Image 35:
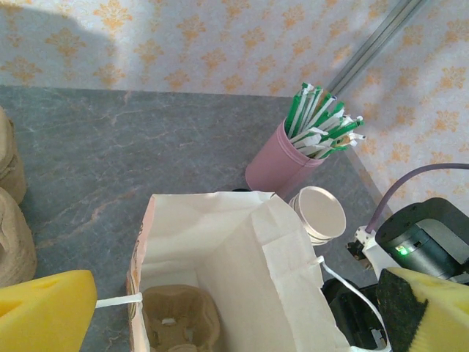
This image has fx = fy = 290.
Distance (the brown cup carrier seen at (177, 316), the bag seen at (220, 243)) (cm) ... 14.4
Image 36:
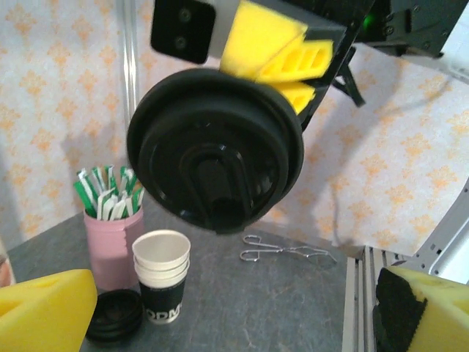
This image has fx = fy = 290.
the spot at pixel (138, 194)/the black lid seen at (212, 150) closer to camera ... black lid seen at (212, 150)
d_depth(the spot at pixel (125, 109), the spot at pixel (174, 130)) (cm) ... 75.1
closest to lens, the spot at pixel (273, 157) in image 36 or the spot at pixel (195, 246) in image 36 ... spot at pixel (273, 157) in image 36
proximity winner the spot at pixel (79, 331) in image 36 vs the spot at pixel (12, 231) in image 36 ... spot at pixel (79, 331) in image 36
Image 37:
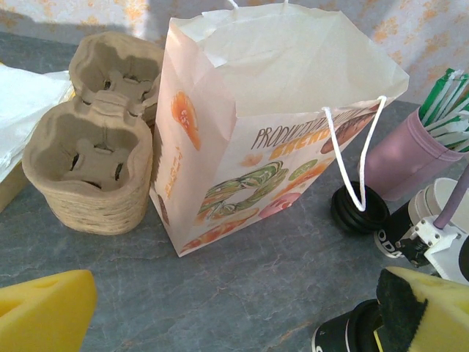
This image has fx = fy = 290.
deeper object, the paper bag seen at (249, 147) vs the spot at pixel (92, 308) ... paper bag seen at (249, 147)
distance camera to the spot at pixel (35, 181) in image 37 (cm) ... 24.6
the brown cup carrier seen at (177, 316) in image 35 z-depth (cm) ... 41.6
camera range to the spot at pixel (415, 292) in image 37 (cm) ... 7.4
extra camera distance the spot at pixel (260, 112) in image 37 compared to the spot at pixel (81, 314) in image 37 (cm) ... 32.2
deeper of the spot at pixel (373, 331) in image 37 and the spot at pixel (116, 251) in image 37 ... spot at pixel (116, 251) in image 37
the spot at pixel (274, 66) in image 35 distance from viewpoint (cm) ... 72.1
